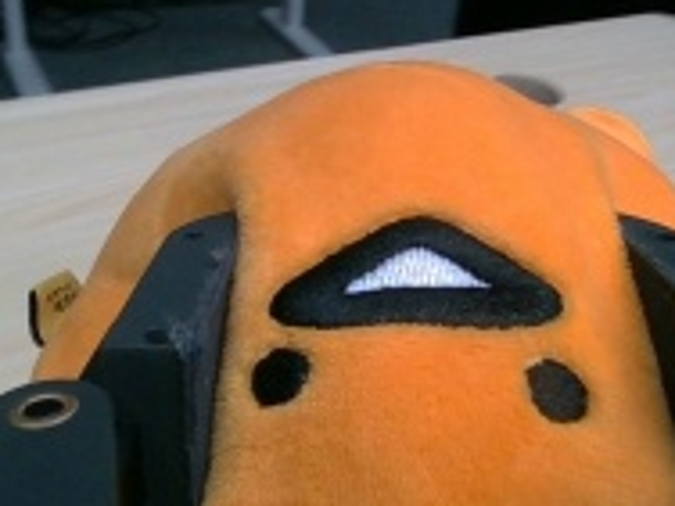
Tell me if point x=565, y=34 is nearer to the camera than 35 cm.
No.
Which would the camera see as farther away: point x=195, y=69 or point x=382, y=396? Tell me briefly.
Given point x=195, y=69 and point x=382, y=396, the farther one from the lens is point x=195, y=69.
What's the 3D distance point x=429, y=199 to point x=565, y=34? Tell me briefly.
distance from point x=429, y=199 to point x=565, y=34 is roughly 56.6 cm
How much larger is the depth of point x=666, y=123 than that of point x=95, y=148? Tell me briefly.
Point x=666, y=123 is farther from the camera than point x=95, y=148 by 9.8 cm.
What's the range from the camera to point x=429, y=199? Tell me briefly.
Point x=429, y=199 has a depth from the camera of 9.0 cm.
